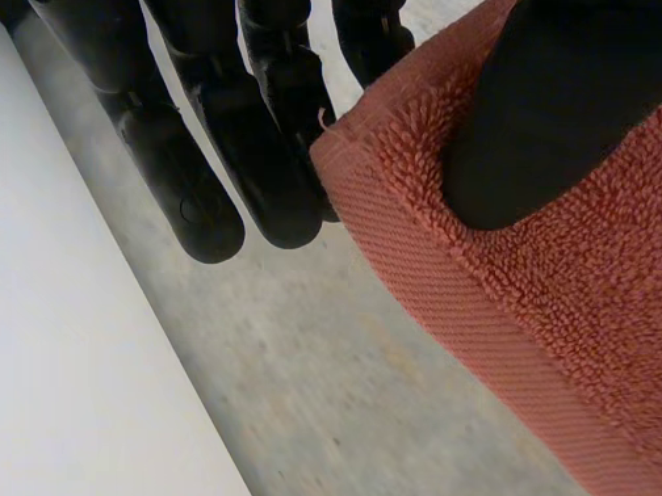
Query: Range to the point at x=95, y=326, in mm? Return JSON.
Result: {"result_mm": 573}
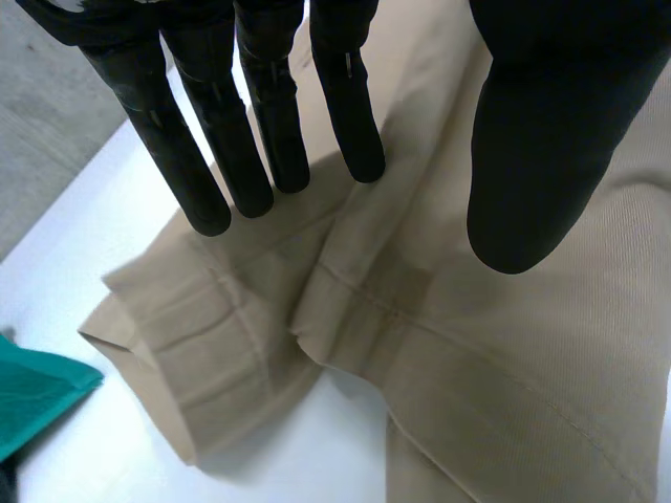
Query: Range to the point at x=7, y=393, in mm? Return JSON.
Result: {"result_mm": 294}
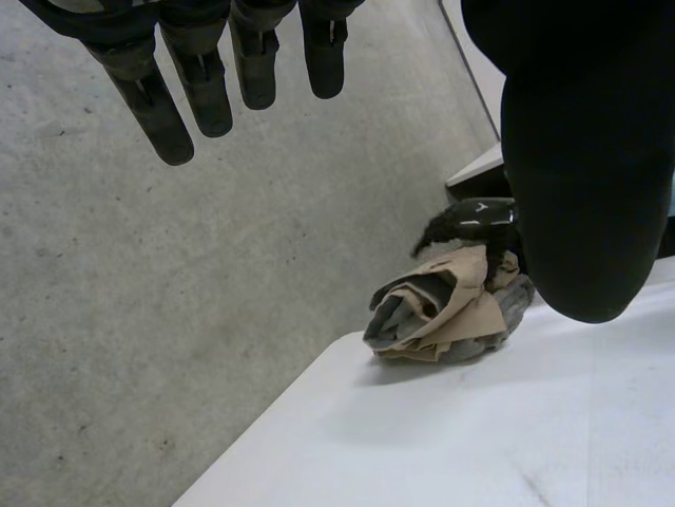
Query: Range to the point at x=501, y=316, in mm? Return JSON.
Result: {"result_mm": 557}
